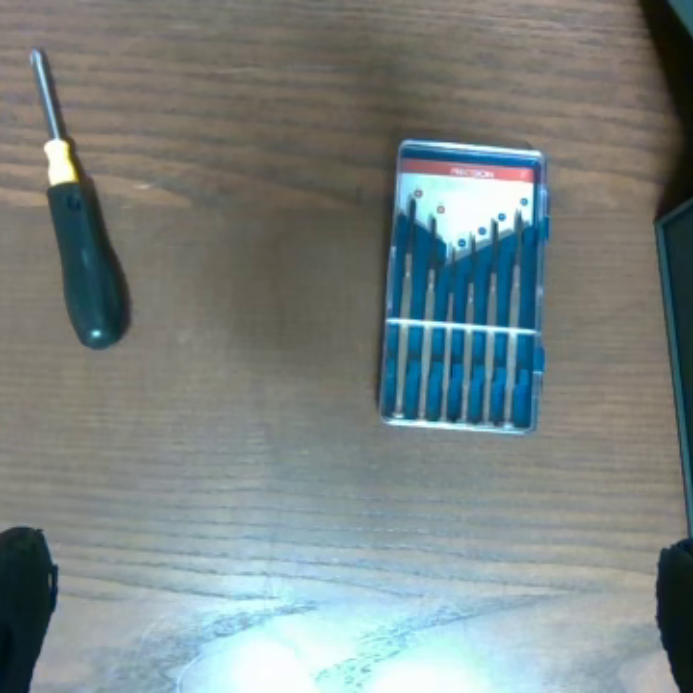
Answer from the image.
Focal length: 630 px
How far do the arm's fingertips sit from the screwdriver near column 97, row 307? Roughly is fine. about 216 millimeters
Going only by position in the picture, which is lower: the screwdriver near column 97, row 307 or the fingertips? the fingertips
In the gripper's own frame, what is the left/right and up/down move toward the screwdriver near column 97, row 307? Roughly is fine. 115 millimeters to the left, 32 millimeters down
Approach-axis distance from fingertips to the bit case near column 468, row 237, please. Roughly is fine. about 216 millimeters
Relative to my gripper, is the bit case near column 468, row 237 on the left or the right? right
